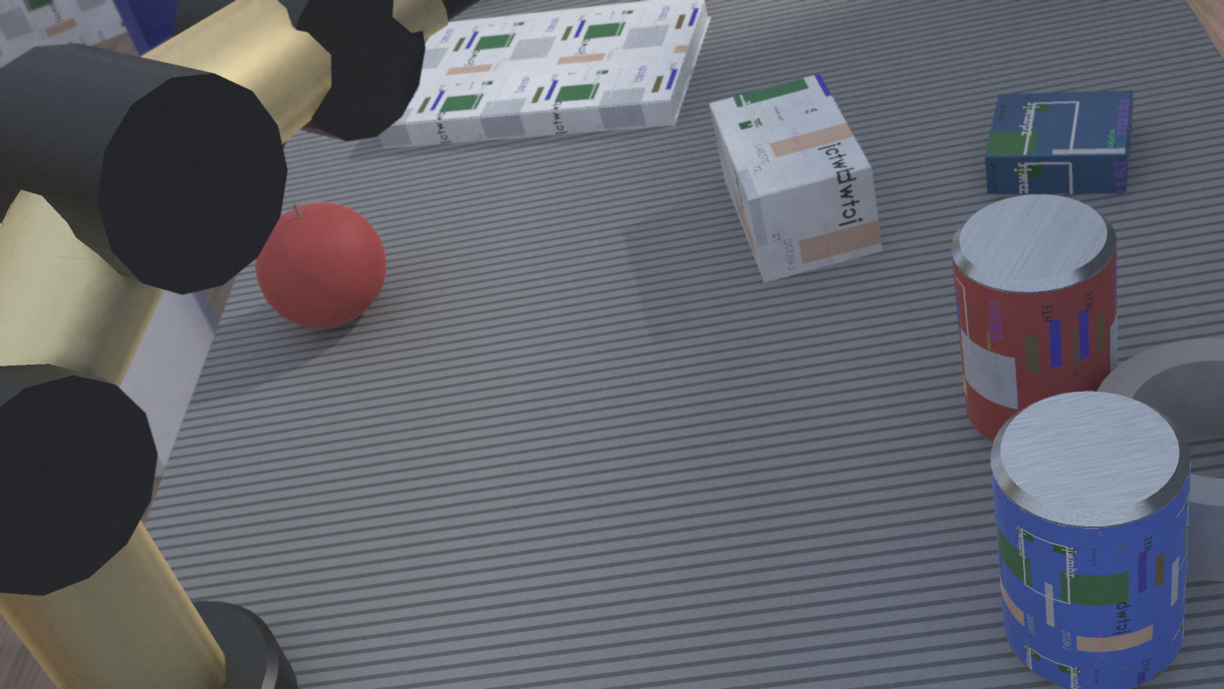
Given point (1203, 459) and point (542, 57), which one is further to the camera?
point (542, 57)

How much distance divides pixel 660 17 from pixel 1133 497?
0.684 metres

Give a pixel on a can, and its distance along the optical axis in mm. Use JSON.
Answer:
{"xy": [1033, 304], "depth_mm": 644}

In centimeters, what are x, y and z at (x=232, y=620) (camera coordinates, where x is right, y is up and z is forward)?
(-18.5, -13.4, 69.5)

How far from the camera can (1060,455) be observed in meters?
0.555

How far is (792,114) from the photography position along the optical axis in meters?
0.884

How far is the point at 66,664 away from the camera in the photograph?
0.605m

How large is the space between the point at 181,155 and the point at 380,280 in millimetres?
362

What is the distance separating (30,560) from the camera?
1.782ft

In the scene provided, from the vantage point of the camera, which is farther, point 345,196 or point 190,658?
point 345,196

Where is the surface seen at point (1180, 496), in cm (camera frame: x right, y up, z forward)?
(21.4, -5.7, 53.7)

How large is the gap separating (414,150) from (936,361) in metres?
0.476

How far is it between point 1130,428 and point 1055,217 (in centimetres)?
14.5

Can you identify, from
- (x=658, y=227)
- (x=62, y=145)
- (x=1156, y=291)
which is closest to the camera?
(x=62, y=145)

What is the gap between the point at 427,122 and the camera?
1074mm

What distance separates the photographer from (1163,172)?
33.79 inches

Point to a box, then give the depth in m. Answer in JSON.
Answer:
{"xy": [1060, 143], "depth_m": 0.855}

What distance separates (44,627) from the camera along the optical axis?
59.0 centimetres

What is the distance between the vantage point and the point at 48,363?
548mm
